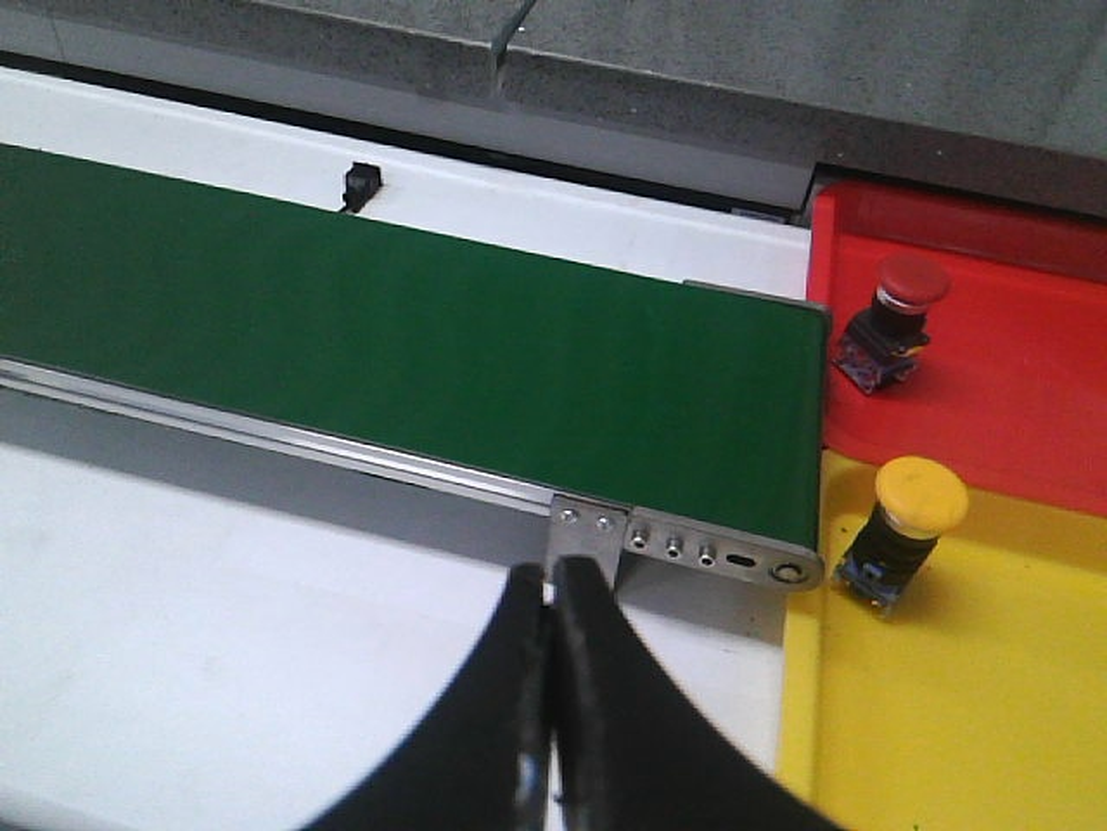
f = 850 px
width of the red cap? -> 36mm.
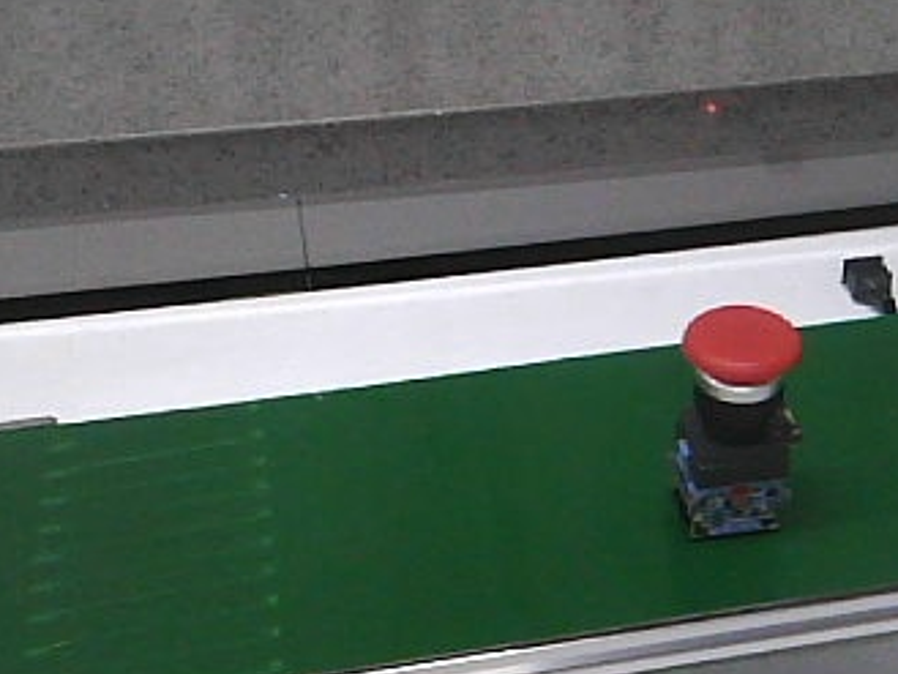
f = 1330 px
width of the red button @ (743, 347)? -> 36mm.
